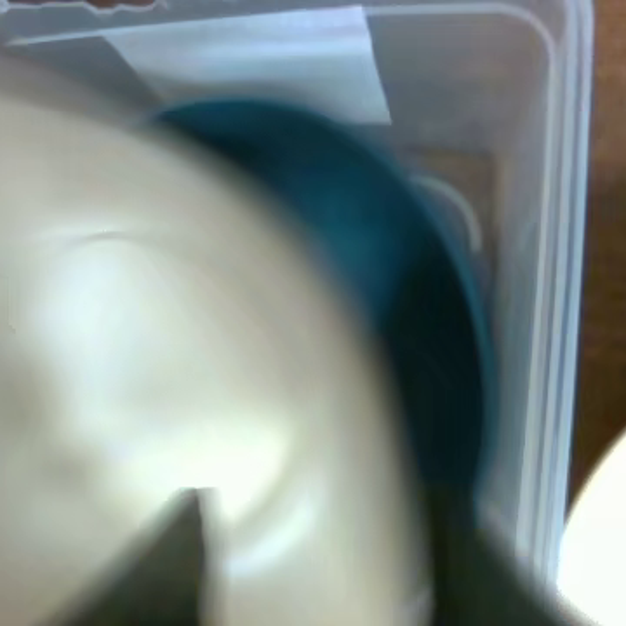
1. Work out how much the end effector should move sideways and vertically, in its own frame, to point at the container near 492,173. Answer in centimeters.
right by 7.1, up by 3.0
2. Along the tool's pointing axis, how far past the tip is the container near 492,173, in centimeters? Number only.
14.3
